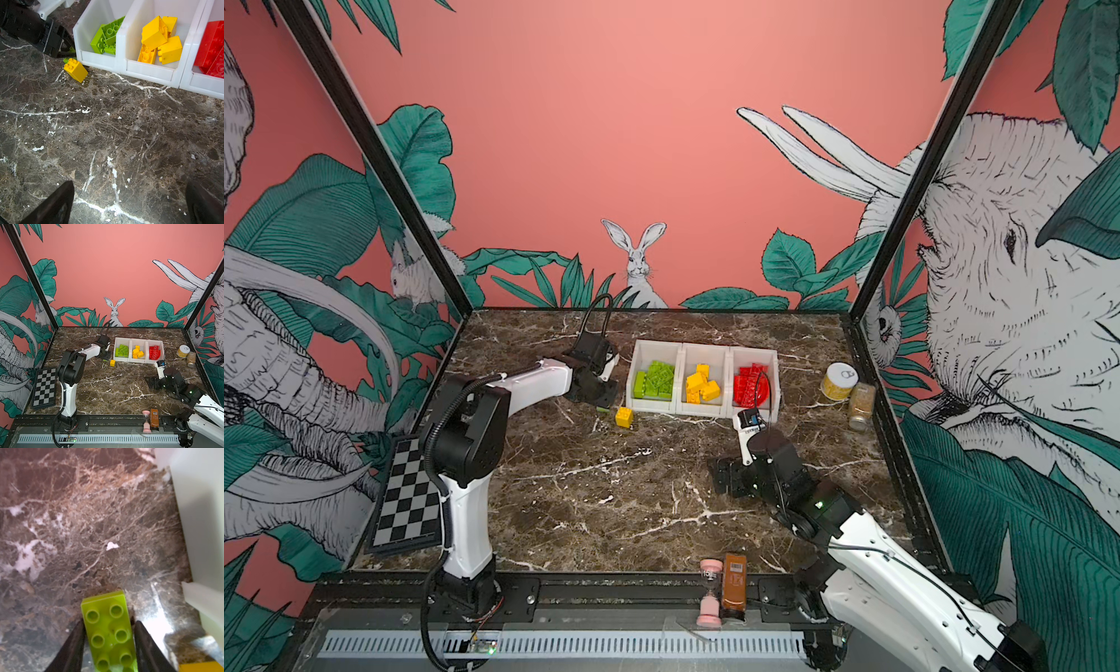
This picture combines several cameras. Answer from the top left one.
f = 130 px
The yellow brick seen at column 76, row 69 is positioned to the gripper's left.
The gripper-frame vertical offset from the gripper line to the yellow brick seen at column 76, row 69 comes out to 4.7cm up.
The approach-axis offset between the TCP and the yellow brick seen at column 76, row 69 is 24.3cm.
